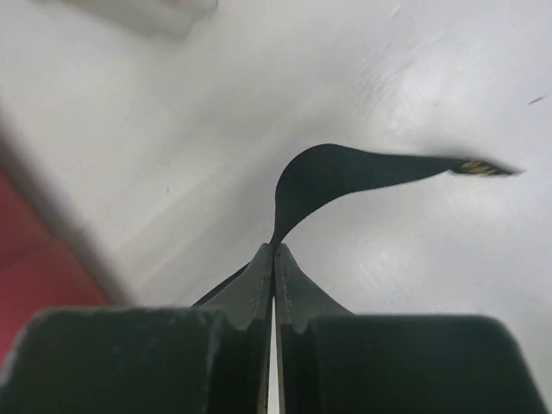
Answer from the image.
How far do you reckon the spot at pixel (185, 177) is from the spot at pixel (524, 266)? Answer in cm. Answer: Just about 20.7 centimeters.
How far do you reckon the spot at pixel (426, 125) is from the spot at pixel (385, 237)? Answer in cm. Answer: Just about 6.7 centimeters.
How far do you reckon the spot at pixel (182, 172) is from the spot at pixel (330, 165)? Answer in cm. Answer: Just about 9.3 centimeters.
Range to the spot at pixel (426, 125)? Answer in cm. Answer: 18.1 centimeters or so.
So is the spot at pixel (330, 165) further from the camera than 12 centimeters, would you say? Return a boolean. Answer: True
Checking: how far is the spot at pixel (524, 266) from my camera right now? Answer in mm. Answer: Roughly 189 millimeters from the viewpoint.
